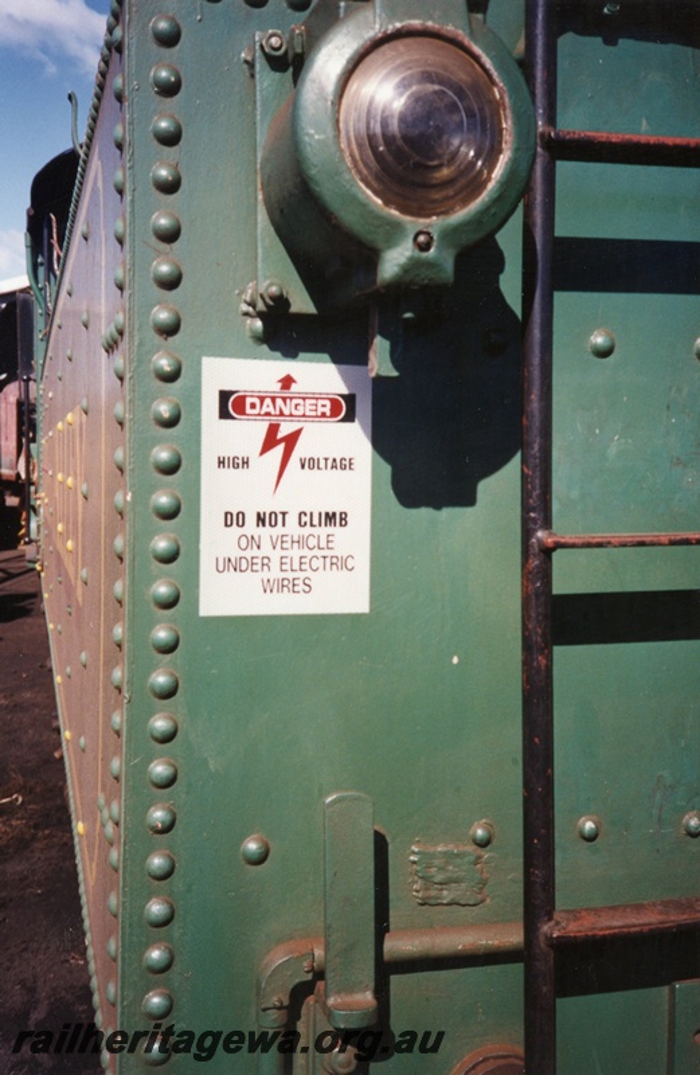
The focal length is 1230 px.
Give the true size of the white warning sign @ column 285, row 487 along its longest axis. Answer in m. 0.220 metres.
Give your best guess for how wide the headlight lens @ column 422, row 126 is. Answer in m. 0.134 metres.
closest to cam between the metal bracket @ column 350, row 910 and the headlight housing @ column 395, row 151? The headlight housing.
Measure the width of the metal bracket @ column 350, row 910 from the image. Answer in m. 0.042 metres.
